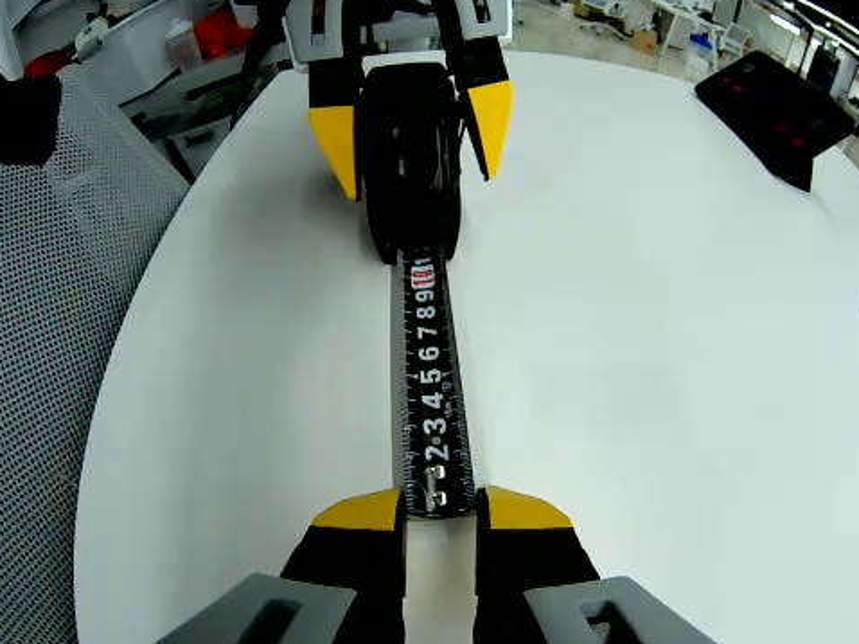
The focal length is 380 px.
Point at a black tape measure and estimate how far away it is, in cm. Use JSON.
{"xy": [435, 441], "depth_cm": 12.8}
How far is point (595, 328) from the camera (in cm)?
16.8
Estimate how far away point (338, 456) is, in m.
0.136
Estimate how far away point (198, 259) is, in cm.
20.6
